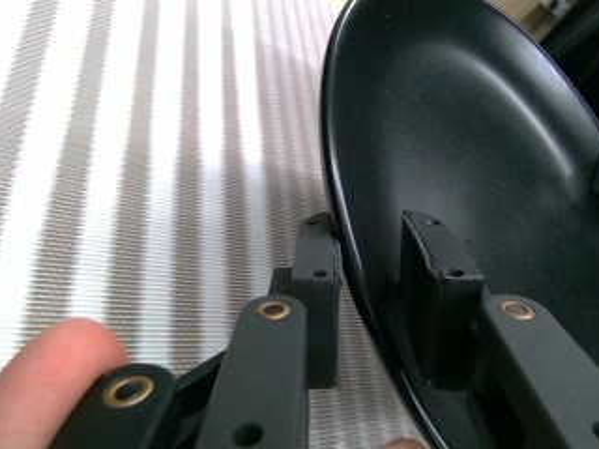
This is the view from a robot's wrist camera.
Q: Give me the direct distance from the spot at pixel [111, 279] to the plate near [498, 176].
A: 0.172 metres
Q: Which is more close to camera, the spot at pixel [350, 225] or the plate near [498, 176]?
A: The spot at pixel [350, 225]
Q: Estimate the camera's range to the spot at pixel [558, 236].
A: 0.187 metres
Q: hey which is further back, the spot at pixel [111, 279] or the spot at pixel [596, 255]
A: The spot at pixel [596, 255]
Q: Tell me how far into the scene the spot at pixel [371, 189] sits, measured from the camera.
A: 0.129 metres
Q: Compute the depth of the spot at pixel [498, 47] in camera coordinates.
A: 0.202 metres
